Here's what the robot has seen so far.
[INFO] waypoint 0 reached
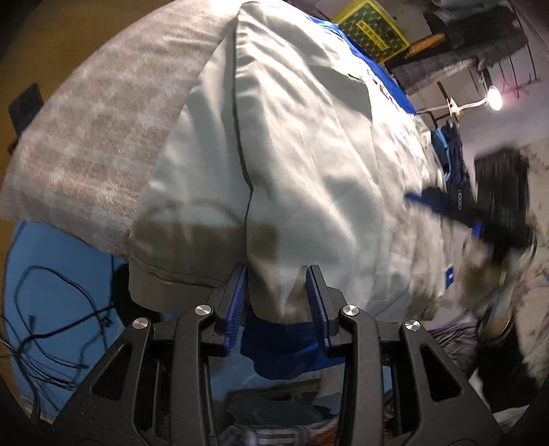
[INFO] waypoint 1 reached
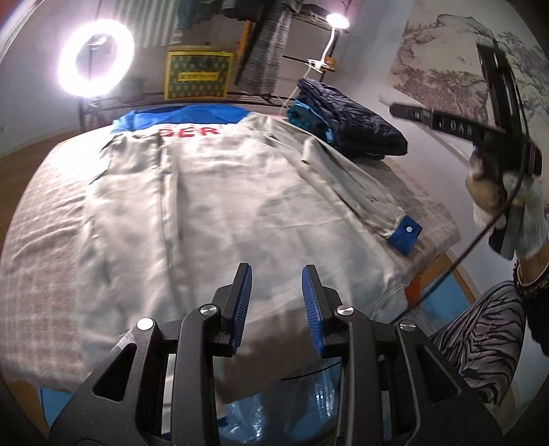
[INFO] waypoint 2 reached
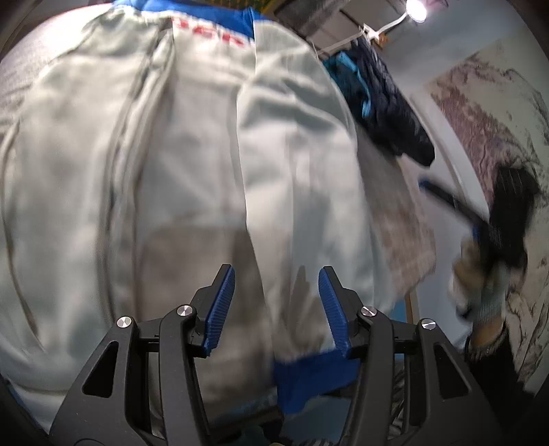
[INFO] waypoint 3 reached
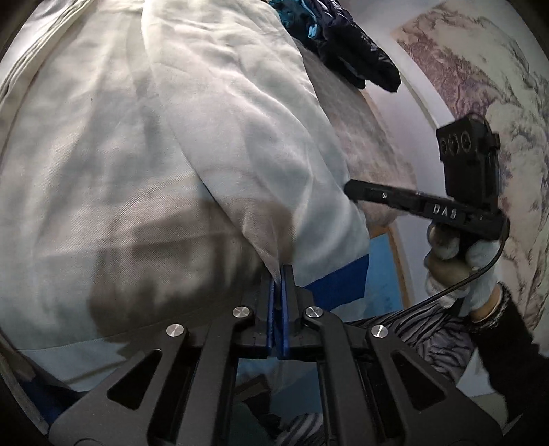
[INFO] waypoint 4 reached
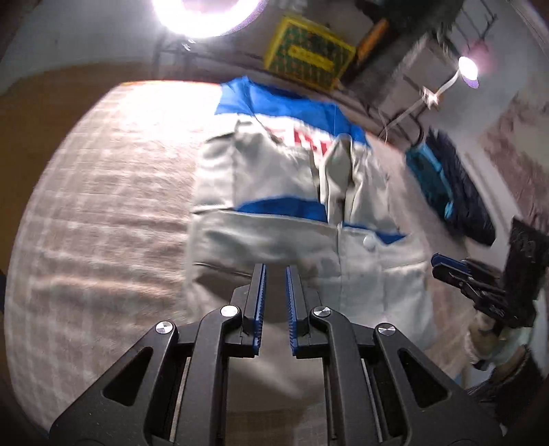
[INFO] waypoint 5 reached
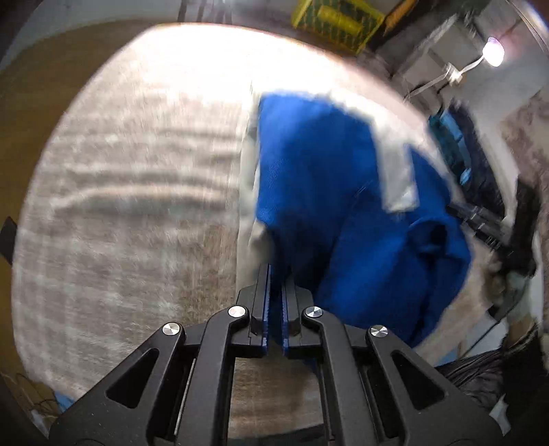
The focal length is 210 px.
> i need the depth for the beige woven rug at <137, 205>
~6.2 inches
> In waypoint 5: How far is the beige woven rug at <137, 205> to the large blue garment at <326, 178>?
~6.2 inches
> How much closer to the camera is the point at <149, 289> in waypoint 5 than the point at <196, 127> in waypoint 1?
12.9 inches
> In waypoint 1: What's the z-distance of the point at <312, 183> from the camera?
~15.5 inches
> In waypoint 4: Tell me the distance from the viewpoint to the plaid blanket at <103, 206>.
~7.3 inches
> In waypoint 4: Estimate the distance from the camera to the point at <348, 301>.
~7.3 inches
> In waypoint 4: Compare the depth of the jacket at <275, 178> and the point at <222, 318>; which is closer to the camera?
the point at <222, 318>
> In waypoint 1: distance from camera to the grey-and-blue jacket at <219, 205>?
~12.0 inches
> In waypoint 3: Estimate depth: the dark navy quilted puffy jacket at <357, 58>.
~13.2 inches
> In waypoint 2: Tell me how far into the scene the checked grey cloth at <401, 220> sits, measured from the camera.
~15.9 inches
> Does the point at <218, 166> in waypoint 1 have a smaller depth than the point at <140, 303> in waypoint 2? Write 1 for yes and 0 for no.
0
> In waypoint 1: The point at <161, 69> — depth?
~32.5 inches
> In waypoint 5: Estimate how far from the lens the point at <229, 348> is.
~2.5 inches
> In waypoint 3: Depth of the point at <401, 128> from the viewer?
~37.7 inches
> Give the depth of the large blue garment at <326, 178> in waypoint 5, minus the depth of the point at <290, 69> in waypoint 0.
-1.6 inches
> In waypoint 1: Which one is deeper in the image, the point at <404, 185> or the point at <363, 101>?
the point at <363, 101>
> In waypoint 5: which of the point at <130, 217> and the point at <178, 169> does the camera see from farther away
the point at <178, 169>
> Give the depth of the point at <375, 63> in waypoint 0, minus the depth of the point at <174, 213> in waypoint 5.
11.2 inches
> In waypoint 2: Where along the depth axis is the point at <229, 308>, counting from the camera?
~5.6 inches
